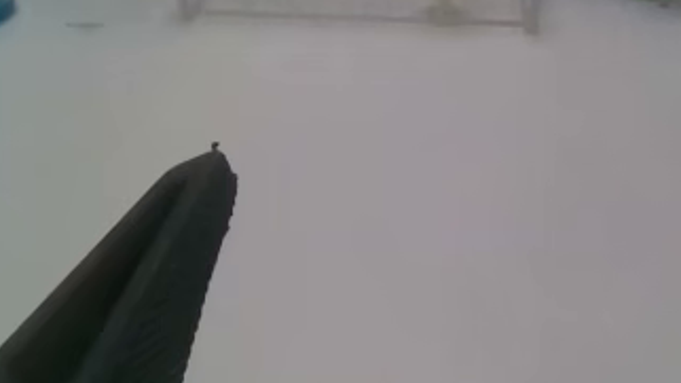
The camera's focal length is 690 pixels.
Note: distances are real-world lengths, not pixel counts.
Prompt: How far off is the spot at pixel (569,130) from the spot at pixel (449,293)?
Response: 13.7 cm

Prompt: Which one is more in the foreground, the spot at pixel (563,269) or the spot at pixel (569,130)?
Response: the spot at pixel (563,269)

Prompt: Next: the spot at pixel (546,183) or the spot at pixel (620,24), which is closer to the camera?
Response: the spot at pixel (546,183)

